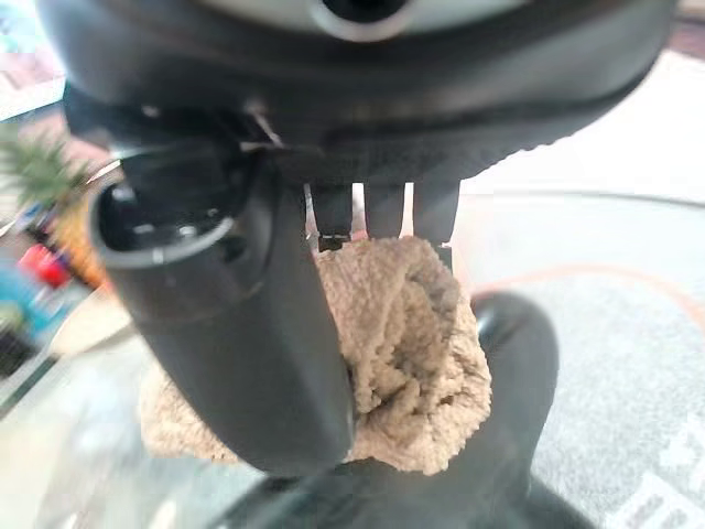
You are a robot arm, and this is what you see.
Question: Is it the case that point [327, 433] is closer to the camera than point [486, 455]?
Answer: yes

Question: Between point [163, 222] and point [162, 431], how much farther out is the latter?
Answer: It's 5.5 cm farther away.

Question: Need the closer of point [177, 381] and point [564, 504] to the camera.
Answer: Point [177, 381], it seems.

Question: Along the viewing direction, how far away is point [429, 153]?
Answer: Around 6.3 cm.

